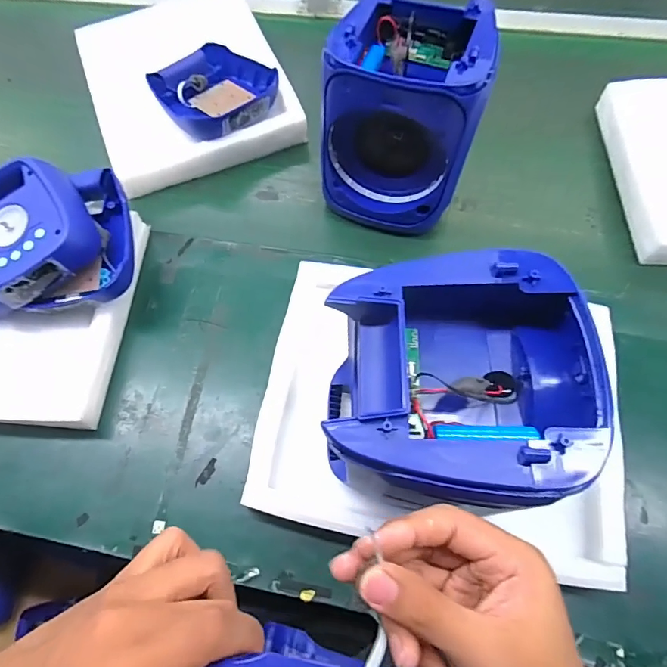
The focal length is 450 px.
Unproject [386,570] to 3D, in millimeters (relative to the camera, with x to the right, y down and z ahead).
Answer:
(25, 117, 223)

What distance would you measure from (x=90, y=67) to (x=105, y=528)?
2.250 ft

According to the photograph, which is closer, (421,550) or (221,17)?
(421,550)

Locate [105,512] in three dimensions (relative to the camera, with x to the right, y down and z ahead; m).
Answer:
(-0.245, 0.192, 0.461)

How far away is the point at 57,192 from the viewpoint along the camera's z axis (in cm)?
50.6

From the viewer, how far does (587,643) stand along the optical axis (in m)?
0.43

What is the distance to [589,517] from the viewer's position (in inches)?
17.75

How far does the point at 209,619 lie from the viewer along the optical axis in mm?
198

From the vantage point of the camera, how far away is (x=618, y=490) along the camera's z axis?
17.56 inches

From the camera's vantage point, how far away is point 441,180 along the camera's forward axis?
1.827ft

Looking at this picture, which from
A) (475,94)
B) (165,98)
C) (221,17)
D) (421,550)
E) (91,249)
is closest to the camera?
(421,550)

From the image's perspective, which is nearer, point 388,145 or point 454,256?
point 454,256

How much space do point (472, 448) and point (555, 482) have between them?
47mm

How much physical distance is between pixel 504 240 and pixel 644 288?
179 mm

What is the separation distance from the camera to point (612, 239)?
64.5cm

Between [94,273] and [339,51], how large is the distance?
367mm

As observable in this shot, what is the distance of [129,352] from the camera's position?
545mm

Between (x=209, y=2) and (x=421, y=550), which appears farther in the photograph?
(x=209, y=2)

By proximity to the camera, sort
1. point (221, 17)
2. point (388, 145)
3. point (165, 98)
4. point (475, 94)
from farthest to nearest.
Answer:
point (221, 17) > point (165, 98) > point (388, 145) > point (475, 94)

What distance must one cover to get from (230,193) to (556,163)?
0.49m

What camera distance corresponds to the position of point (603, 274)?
2.002 feet

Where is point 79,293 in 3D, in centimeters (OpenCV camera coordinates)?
(-30.7, -4.8, 52.2)

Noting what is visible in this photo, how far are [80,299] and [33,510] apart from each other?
237mm
